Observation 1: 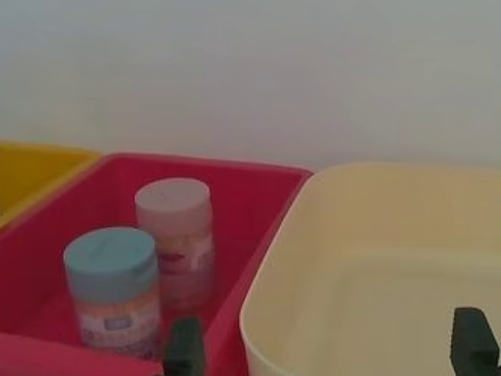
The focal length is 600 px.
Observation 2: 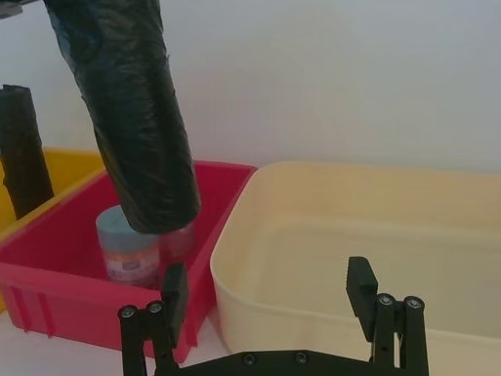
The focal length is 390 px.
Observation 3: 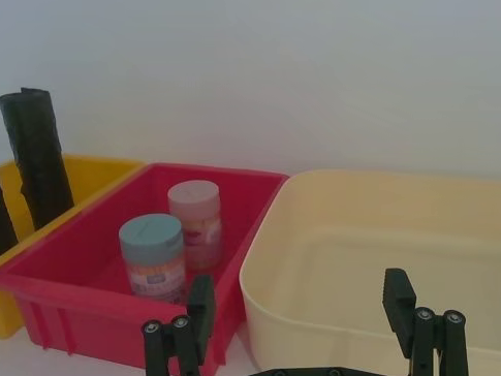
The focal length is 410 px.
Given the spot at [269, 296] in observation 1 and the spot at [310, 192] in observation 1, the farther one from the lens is the spot at [310, 192] in observation 1.
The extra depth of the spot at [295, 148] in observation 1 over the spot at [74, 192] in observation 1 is 73mm.
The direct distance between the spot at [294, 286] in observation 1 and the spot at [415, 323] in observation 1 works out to 86mm.
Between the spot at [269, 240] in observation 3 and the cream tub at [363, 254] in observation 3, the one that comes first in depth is the spot at [269, 240] in observation 3.
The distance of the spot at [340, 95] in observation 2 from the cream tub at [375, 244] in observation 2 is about 183mm.
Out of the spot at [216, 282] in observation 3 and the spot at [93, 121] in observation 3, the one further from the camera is the spot at [93, 121] in observation 3.
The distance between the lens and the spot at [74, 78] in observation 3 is 552mm.
